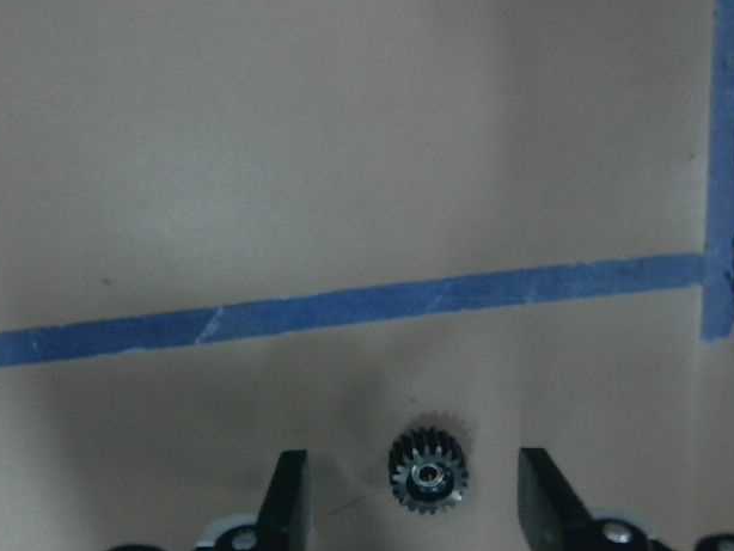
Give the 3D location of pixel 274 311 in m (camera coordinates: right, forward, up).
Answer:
(-0.025, 0.154, -0.010)

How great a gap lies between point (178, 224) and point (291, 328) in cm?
4.1

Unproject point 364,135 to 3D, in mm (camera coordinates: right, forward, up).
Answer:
(-1, 140, 35)

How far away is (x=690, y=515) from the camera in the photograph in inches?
7.00

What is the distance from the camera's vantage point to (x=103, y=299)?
15.2cm

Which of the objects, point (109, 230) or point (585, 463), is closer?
point (109, 230)

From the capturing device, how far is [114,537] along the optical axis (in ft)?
0.575

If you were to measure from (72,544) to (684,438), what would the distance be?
7.57 inches

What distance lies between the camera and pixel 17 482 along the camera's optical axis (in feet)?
0.553

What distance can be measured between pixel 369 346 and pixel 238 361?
3.7 cm

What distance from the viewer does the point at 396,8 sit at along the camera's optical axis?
0.132 metres

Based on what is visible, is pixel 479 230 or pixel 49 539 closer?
pixel 479 230

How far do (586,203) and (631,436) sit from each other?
75 millimetres

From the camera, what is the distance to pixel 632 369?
16.2 cm

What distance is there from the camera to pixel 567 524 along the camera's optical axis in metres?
0.111

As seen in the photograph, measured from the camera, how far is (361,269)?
0.151 m

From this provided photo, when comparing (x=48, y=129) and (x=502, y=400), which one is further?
(x=502, y=400)

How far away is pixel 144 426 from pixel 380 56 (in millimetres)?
122

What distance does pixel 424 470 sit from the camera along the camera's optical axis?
0.540 ft

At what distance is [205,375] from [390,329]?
5.4 cm

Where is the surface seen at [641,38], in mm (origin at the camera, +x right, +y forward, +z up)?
(67, 135, 58)
